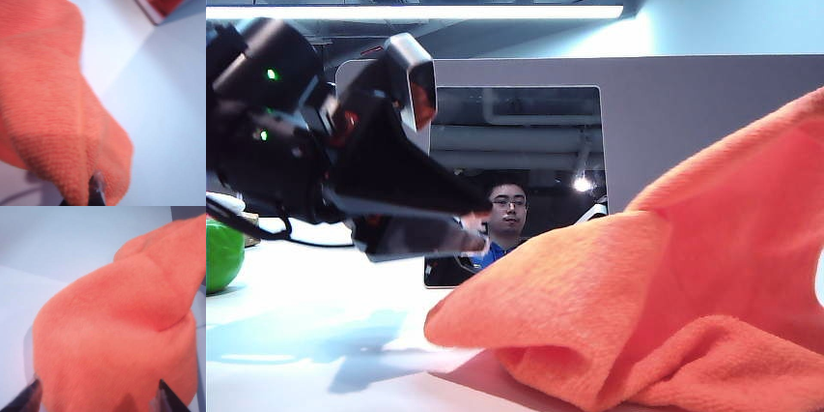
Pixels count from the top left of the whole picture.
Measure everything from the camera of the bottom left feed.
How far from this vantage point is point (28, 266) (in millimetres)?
244

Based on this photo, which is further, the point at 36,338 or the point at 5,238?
the point at 5,238

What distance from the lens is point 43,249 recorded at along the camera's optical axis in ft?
0.908

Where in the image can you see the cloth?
(126, 335)

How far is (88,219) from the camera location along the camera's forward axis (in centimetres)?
39.1

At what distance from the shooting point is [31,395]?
87 mm

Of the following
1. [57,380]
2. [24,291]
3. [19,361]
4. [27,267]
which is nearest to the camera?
[57,380]

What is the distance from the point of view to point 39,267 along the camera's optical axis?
252mm

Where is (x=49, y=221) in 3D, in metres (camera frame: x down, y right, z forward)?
(-0.144, -0.088, 0.329)

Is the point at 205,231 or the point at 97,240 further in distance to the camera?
the point at 97,240

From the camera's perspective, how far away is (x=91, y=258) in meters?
0.310

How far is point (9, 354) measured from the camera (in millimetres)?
171

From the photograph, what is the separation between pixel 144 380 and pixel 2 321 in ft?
0.452

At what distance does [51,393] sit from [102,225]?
34.8 cm

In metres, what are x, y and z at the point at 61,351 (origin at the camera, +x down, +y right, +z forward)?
(0.033, -0.032, 0.156)

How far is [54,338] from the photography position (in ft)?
0.528

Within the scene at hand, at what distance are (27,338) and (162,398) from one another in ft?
0.452

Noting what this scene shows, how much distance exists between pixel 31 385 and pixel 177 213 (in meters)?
0.812
